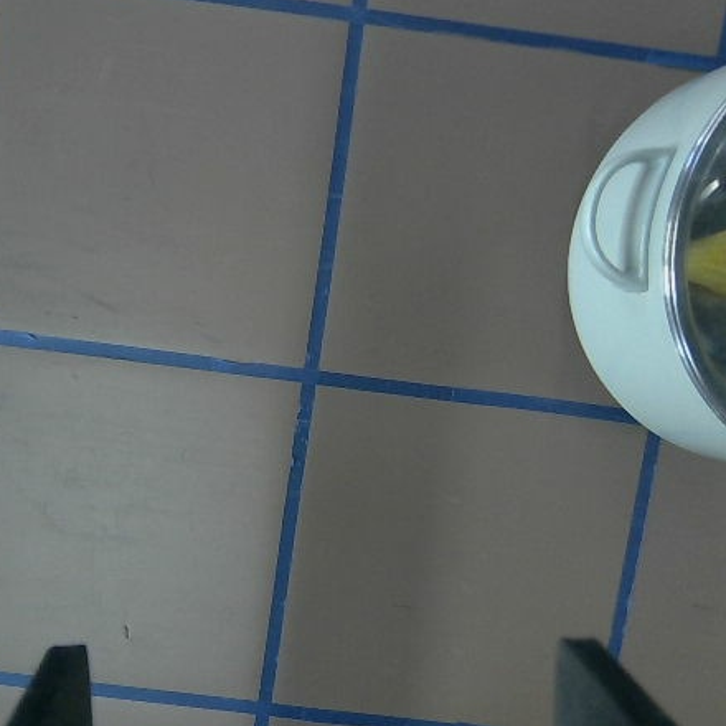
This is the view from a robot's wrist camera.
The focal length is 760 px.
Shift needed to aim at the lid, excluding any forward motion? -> Right by 265 mm; up by 120 mm.
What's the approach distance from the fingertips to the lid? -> Roughly 305 mm.
